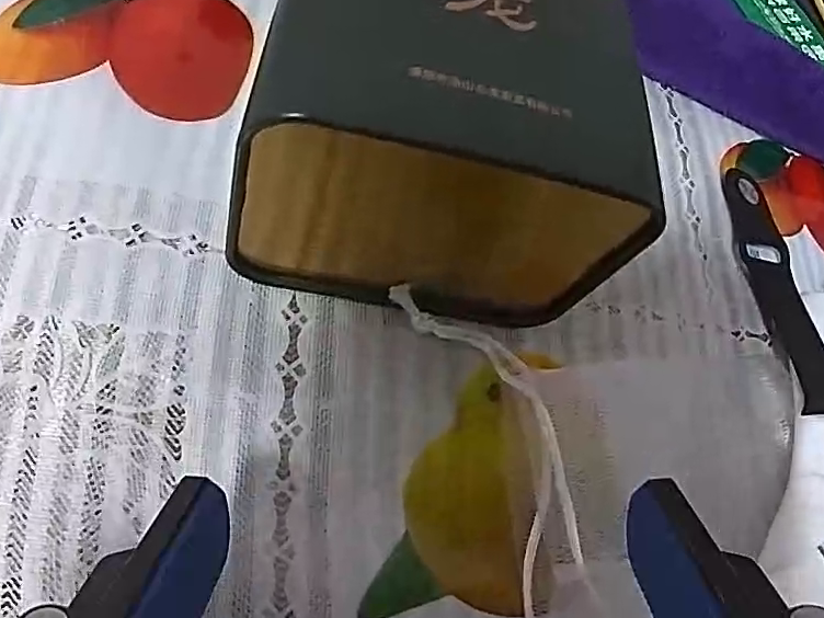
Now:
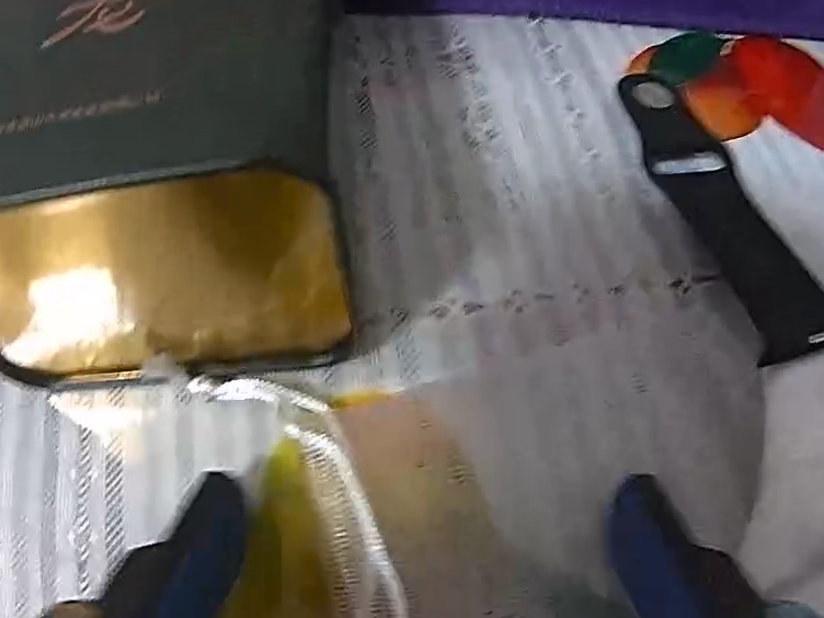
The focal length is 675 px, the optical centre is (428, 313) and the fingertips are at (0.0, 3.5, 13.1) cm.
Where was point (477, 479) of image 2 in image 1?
[615, 443]
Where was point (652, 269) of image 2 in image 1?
[723, 318]
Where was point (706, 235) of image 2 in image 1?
[763, 305]
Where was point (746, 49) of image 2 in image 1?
[799, 165]
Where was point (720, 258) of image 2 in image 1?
[772, 326]
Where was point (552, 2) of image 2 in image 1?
[685, 82]
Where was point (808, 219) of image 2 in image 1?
out of view
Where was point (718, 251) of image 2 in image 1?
[773, 321]
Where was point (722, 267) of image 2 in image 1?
[770, 332]
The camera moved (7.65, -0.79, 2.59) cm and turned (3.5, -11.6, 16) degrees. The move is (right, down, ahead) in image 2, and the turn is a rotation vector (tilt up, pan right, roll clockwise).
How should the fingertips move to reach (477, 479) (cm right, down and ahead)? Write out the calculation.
Match in image 1: (615, 443)
Lens distortion: small
With the camera's turn undone = (615, 443) rotated by (-3.5, 11.6, -16) degrees = (814, 416)
Disparity in x = 814 − 477 = 337 px
Pixels from centre = 814 − 428 = 386 px
Depth = (focal length × move right − pixels from centre × move ahead) ÷ disparity = (675 × 7.65 − 386 × 2.59) ÷ 337 = (5163.75 − 999.74) ÷ 337 = 4164.01 ÷ 337 = 12.4 cm
Right of the camera = (x − centre x) × depth ÷ focal length = (477 − 428) × 12.4 ÷ 675 = 0.9 cm
Down from the camera = (y − centre y) × depth ÷ focal length = (479 − 313) × 12.4 ÷ 675 = 3.0 cm
Offset = (right, down, depth) − fingertips = (0.9, 3.0, 12.4) − (0.0, 3.5, 13.1) = (0.9, -0.5, -0.7) cm
Is that point where the fingertips would close? yes
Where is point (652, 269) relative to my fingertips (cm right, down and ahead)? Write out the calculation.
Match in image 1: (723, 318)
Lens distortion: too large to triangulate
Estimated depth ≈ 14.8 cm
Right of the camera ≈ 5.1 cm
Down from the camera ≈ -1.0 cm
Offset = (right, down, depth) − fingertips = (5.1, -1.0, 14.8) − (0.0, 3.5, 13.1) = (5.1, -4.5, 1.7) cm
Is that point where the fingertips would close? no
